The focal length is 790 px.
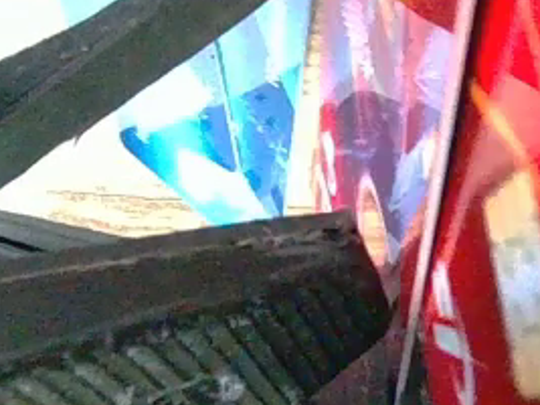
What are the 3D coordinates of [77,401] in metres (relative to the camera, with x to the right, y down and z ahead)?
(-0.013, 0.014, 0.059)

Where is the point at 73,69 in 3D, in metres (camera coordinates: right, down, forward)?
(-0.028, -0.020, 0.119)

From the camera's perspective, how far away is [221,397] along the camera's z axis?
0.229 ft

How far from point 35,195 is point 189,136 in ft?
0.40

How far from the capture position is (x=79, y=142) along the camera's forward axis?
0.714ft

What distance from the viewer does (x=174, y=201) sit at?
0.636 ft

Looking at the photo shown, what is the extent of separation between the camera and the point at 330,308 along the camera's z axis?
0.07 meters

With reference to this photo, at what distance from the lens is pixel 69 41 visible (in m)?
0.12

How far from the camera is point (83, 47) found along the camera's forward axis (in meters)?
0.12

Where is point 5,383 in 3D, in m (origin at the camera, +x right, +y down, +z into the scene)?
(-0.017, 0.011, 0.055)

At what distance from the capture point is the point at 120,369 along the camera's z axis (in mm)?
58

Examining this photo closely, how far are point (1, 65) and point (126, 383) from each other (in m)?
0.09

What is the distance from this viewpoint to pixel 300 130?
0.451ft

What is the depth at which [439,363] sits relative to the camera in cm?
7.6

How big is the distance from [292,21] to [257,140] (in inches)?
1.28
